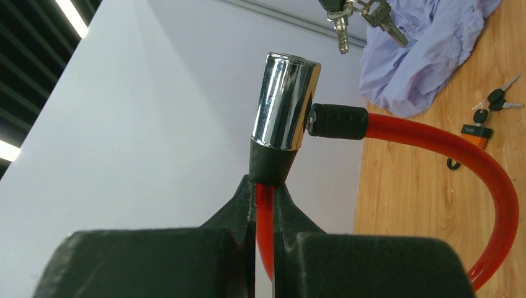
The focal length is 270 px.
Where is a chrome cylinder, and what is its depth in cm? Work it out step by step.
Location: (291, 74)
Edges: (276, 148), (295, 56)
Apparent size = sqrt((295 - 276)^2 + (148 - 56)^2) = 94 px
True size: about 3.9 cm
Distance from the camera = focal length * true size / apparent size = 270 * 3.9 / 94 = 11.2 cm
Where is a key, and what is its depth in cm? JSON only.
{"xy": [378, 18], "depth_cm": 17.8}
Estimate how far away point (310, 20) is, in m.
0.942
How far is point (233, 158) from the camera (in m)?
0.782
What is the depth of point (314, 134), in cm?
12.6
